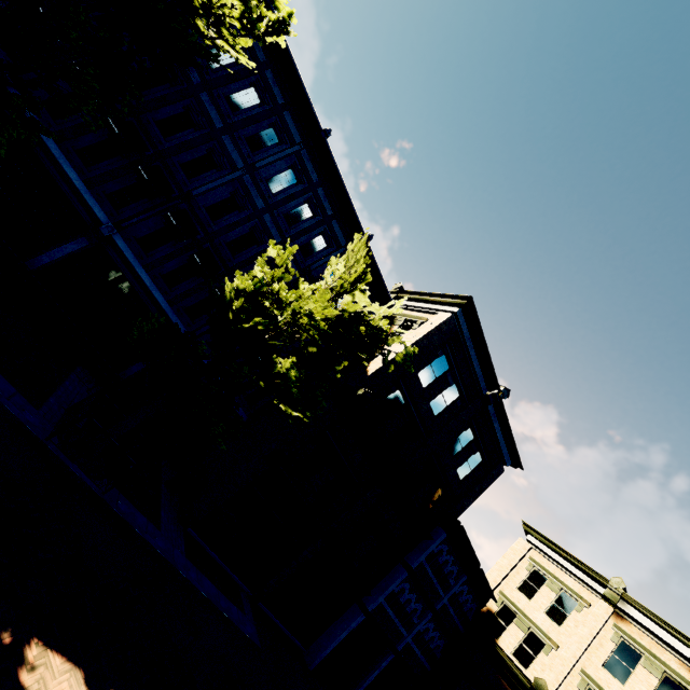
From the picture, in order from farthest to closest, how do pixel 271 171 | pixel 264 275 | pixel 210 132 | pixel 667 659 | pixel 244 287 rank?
pixel 667 659, pixel 271 171, pixel 210 132, pixel 264 275, pixel 244 287

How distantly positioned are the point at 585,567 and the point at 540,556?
103 inches

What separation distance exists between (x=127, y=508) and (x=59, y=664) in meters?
4.69

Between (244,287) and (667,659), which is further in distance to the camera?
(667,659)

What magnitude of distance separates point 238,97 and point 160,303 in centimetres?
922

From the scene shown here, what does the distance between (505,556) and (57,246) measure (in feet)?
98.2

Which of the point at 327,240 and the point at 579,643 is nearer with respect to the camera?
the point at 327,240

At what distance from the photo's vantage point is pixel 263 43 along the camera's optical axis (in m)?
9.01

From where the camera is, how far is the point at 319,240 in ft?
56.5

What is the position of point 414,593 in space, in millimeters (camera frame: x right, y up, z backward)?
(3669, -13112, -18203)

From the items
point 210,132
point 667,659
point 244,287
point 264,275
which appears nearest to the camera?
point 244,287

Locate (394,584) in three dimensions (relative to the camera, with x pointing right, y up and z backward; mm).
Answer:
(2442, -11940, -17172)

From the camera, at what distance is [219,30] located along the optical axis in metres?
8.79

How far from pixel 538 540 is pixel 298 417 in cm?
2235

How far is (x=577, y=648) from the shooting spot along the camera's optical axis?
1836cm

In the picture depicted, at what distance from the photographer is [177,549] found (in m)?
10.9

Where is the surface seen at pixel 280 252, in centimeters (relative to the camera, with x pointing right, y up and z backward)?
(-178, 256, -958)

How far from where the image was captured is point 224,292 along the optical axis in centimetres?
938

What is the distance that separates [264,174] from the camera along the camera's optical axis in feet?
50.8

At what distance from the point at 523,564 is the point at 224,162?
95.4ft

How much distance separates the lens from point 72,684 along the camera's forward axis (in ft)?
17.4

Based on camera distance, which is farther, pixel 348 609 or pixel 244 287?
pixel 348 609

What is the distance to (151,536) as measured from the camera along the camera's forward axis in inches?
390
